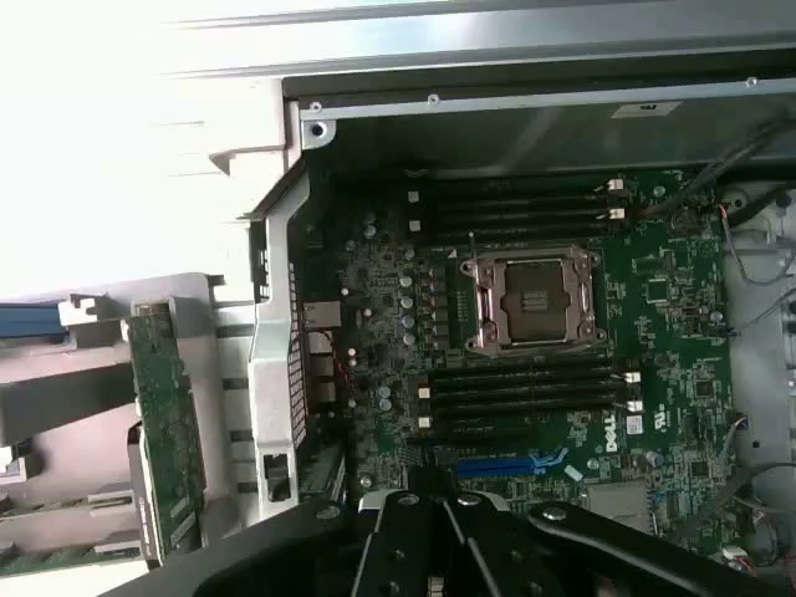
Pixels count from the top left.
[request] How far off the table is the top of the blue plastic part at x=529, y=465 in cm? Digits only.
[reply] 2.1
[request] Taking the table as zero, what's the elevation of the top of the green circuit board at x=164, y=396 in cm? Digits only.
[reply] 7.4
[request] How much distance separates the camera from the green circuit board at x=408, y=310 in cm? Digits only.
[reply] 35.1
